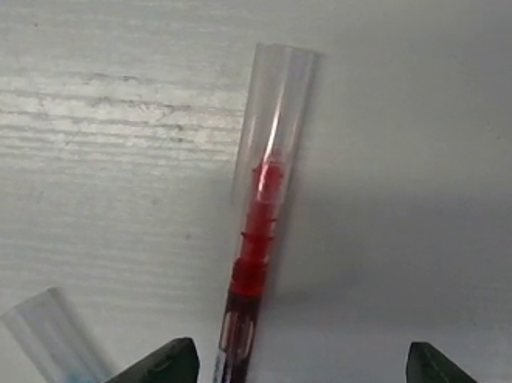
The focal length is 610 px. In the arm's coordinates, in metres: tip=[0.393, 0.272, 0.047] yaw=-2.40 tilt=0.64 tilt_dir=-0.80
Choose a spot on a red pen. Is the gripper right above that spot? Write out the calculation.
Red pen: pixel (283, 69)
Spot straight below the gripper: (305, 321)
Offset right in the picture: about -0.004 m
Offset up in the picture: about 0.069 m
Picture right, in the arm's axes = (cos(yaw), sin(yaw)) = (cos(-2.40), sin(-2.40)) = (-0.737, -0.675)
Picture up, in the arm's axes = (-sin(yaw), cos(yaw)) = (0.675, -0.737)
Move = offset right * picture right + offset up * picture up = -0.004 * (-0.737, -0.675) + 0.069 * (0.675, -0.737) = (0.050, -0.048) m
Goal = tip + move = (0.393, 0.272) + (0.050, -0.048) = (0.443, 0.224) m
Length of the move = sqrt(0.050^2 + (-0.048)^2) = 0.069 m
Lined up (within 0.02 m)? 0.069 >= 0.02, so no
